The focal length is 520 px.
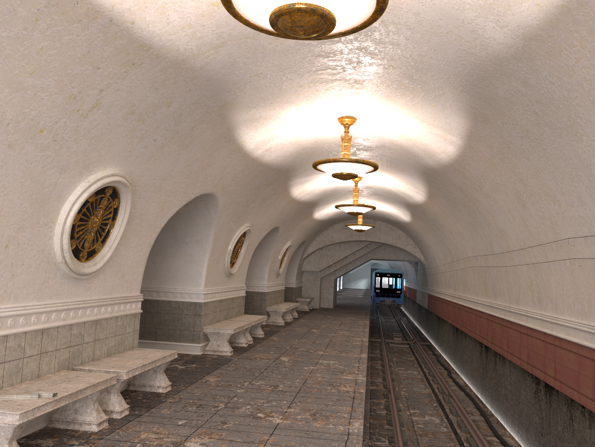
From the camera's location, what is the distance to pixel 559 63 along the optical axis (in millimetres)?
4029

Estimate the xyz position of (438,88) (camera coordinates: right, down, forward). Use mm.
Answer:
(1610, -1538, 5865)

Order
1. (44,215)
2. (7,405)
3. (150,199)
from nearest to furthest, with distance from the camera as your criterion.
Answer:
1. (7,405)
2. (44,215)
3. (150,199)

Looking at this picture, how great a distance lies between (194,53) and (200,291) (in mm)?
5804

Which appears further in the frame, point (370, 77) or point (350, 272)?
point (350, 272)

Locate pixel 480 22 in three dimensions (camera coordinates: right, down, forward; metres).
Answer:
(1.50, -1.64, 4.22)

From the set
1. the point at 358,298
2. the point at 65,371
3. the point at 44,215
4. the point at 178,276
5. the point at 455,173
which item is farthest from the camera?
the point at 358,298

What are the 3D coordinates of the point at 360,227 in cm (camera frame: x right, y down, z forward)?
(208, 12, 1701)

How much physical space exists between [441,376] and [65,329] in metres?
9.98

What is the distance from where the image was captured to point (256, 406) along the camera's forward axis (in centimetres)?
624

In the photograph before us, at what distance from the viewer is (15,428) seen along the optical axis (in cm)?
391

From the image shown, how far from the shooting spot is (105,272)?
242 inches

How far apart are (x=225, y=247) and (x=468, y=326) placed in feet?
21.2

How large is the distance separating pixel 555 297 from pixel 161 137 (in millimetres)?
5366

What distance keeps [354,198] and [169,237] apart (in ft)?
15.6

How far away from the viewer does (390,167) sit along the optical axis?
1092cm

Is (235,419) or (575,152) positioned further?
(235,419)

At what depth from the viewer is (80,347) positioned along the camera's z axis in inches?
225

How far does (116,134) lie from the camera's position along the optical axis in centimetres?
518

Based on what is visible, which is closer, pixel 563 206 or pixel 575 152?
pixel 575 152

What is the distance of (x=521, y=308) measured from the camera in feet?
27.1

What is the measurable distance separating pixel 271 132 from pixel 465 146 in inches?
112

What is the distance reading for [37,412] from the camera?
4.06m
